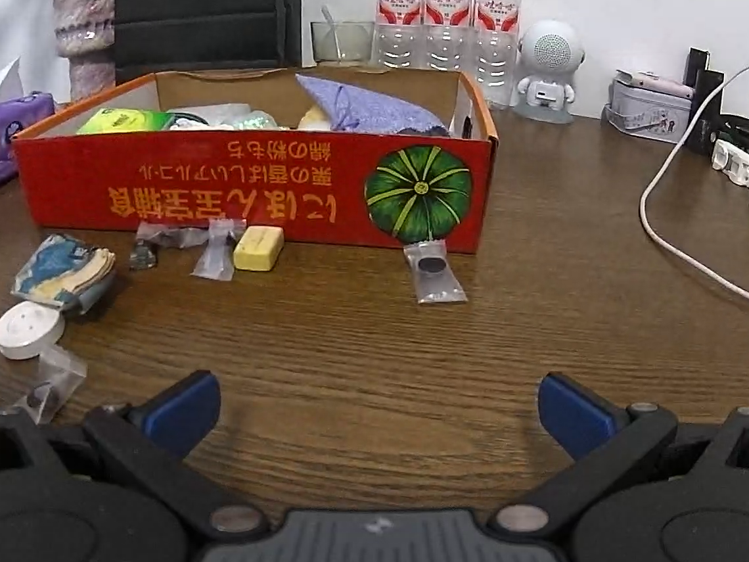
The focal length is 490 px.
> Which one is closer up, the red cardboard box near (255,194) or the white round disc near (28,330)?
The white round disc sits closer.
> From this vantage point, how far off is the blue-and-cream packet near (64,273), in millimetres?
Roughly 223 millimetres.
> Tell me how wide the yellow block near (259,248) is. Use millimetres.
Roughly 26 millimetres.
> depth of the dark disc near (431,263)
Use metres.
Roughly 0.265 metres from the viewpoint.
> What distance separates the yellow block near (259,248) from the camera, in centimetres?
26.6 centimetres from the camera.
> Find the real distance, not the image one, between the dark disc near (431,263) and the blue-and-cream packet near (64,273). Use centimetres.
It comes to 20.2 centimetres.
